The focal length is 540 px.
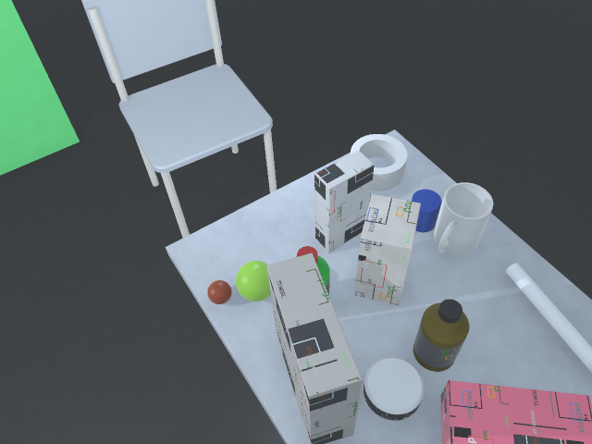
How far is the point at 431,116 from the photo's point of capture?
2.517 m

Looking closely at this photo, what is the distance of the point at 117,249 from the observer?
6.928ft

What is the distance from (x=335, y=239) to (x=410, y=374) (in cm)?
26.2

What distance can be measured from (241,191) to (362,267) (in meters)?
1.497

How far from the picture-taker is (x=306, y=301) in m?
0.663

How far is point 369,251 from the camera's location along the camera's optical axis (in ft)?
2.587

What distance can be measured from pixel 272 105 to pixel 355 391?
6.977 ft

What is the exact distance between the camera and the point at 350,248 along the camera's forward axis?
0.959 metres

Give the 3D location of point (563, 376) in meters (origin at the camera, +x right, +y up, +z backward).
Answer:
(0.399, -0.230, -0.803)

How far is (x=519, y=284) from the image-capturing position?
34.76 inches

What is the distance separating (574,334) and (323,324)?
42.9 cm

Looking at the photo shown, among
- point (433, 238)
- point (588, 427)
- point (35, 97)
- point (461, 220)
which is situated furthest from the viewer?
point (35, 97)

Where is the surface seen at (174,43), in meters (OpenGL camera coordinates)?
(-0.428, 0.627, -1.897)

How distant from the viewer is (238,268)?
941 millimetres

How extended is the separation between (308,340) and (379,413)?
0.213 meters

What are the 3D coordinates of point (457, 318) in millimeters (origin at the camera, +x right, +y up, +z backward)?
(216, -129, -720)

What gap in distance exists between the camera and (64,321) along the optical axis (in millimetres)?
1925

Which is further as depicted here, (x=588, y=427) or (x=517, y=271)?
(x=517, y=271)

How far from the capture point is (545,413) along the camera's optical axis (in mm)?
711

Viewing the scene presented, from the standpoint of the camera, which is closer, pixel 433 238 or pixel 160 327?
pixel 433 238

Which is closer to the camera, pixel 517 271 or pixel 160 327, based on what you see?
pixel 517 271

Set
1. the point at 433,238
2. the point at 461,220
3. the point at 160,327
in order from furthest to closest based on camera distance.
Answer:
the point at 160,327
the point at 433,238
the point at 461,220

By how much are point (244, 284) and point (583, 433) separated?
510 mm
